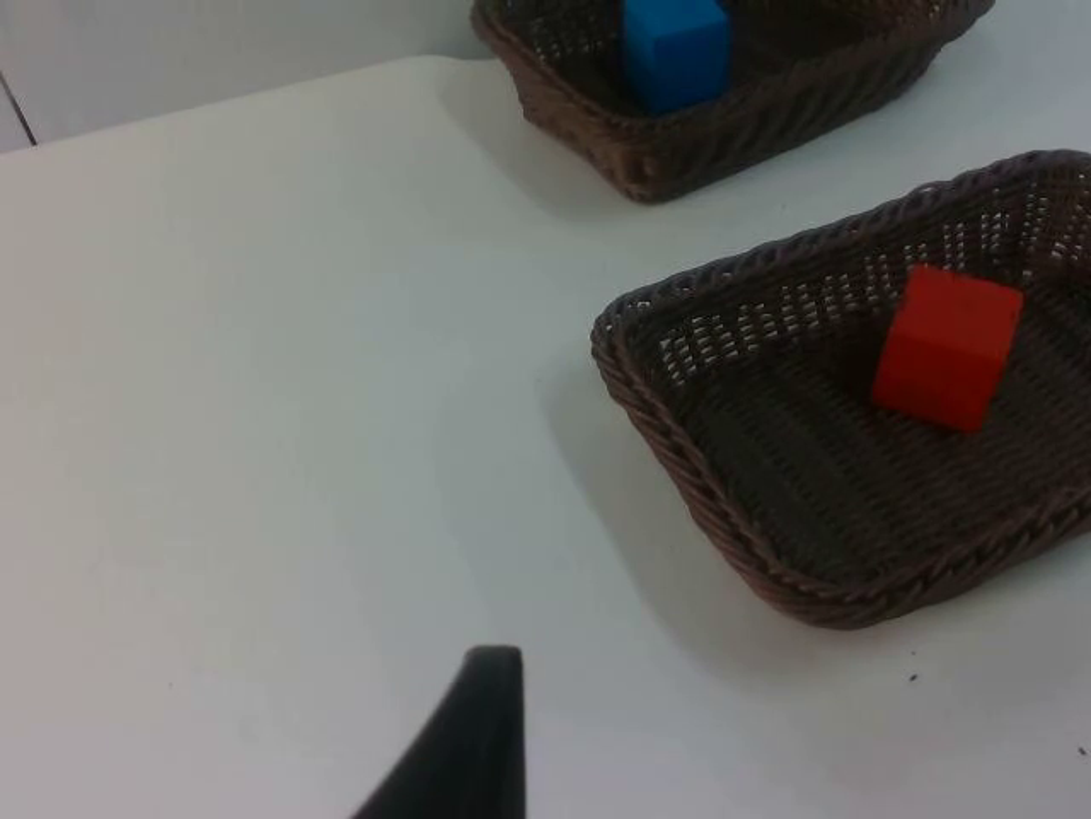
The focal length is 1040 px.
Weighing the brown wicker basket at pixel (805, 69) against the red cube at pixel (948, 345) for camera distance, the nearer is the red cube.
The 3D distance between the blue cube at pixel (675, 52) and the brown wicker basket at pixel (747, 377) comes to twenty-three centimetres.
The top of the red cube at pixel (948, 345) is six centimetres above the table.
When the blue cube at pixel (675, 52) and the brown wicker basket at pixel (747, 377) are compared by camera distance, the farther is the blue cube.
